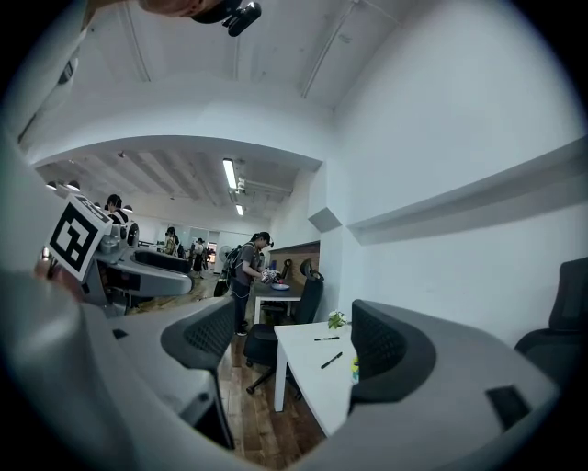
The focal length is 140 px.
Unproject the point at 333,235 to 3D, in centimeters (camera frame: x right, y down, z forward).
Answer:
(35.9, 2.8, 124.9)

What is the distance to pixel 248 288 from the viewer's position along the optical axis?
1.840m

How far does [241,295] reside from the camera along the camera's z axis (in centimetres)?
177.3

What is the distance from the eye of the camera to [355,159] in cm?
104.5

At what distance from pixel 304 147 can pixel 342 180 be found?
19.65 inches

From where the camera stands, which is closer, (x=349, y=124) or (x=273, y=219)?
(x=349, y=124)

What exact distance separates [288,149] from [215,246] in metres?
4.482

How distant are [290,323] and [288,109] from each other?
10.336ft

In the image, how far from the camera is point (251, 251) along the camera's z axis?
186.3cm

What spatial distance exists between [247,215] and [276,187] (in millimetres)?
2038

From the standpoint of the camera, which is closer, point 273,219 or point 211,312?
point 211,312

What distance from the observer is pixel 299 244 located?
2.303m

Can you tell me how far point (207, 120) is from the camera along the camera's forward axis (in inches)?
39.46

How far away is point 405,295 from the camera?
2.148ft

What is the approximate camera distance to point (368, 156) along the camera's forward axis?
0.886 metres

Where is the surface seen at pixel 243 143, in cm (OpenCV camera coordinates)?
(-46.8, -81.6, 110.7)

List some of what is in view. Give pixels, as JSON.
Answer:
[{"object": "pens", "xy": [331, 361]}]

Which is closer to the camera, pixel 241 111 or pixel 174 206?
pixel 241 111
